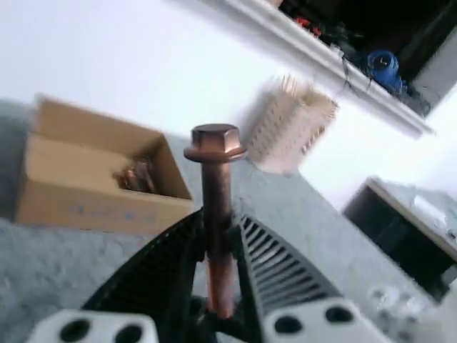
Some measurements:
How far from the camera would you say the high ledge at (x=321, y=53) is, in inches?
Around 21.5 in
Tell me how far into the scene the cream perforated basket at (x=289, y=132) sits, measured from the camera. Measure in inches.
Around 22.5 in
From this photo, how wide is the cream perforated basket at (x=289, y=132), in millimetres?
Around 116 mm
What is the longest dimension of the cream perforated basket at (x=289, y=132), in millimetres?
Around 178 mm
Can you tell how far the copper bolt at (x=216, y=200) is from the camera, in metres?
Around 0.118 m
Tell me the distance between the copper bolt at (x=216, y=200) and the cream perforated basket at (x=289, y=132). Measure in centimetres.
Around 47.3 cm
